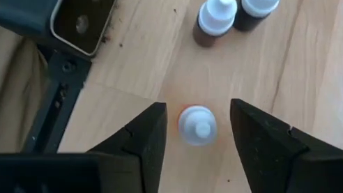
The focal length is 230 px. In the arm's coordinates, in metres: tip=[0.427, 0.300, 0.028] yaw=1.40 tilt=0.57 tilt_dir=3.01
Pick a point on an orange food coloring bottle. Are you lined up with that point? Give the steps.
Orange food coloring bottle: at (196, 126)
Going straight down, the gripper lands at: (199, 107)
Gap right in the image: about -0.002 m
Gap up in the image: about -0.008 m
Image right, in the arm's axes = (cos(yaw), sin(yaw)) = (cos(1.40), sin(1.40)) = (0.170, 0.985)
Image up, in the arm's axes = (-sin(yaw), cos(yaw)) = (-0.985, 0.170)
Move = gap right * image right + gap up * image up = -0.002 * (0.170, 0.985) + (-0.008) * (-0.985, 0.170) = (0.008, -0.003) m
New position = tip + move = (0.427, 0.300) + (0.008, -0.003) = (0.435, 0.297) m
Length of the move = sqrt(0.008^2 + (-0.003)^2) = 0.009 m
Lined up (within 0.02 m)? 0.009 < 0.02, so yes
